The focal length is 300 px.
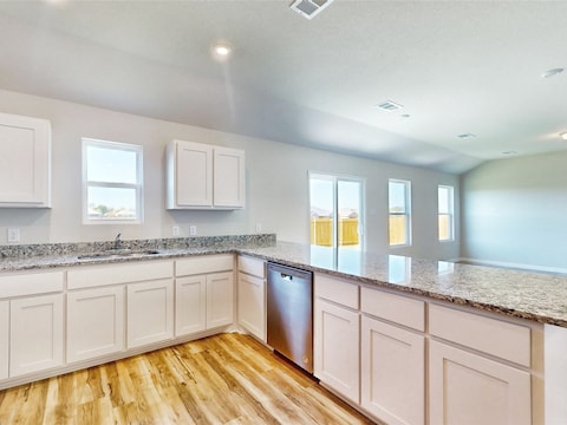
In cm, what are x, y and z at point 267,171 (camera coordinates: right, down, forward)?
(-24, -57, 418)

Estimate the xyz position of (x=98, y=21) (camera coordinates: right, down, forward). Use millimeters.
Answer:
(-1241, -1277, 1905)

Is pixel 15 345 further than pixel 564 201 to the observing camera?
No

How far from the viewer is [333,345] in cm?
207

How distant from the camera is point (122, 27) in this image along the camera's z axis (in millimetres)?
1971

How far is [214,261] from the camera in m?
3.01

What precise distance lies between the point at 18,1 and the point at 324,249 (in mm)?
3008

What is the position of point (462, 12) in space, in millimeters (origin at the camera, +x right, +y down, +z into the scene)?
(1150, -1298, 2013)

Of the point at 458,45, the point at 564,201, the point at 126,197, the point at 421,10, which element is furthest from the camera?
the point at 564,201

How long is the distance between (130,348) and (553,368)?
9.09 feet

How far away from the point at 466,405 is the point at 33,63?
3545mm

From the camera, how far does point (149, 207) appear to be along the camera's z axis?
3.16m

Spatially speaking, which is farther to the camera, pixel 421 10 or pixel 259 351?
pixel 259 351

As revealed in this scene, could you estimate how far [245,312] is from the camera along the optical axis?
304cm

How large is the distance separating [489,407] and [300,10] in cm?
232

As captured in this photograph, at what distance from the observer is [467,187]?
798 centimetres

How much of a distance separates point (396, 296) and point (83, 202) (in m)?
2.86

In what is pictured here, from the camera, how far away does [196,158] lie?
3.17 m

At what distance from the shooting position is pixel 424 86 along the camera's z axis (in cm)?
317

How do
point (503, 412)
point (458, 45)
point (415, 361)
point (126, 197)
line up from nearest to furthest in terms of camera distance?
point (503, 412), point (415, 361), point (458, 45), point (126, 197)

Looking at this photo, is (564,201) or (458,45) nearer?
(458,45)

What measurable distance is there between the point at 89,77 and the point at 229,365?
2735mm

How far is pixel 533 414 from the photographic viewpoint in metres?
1.23
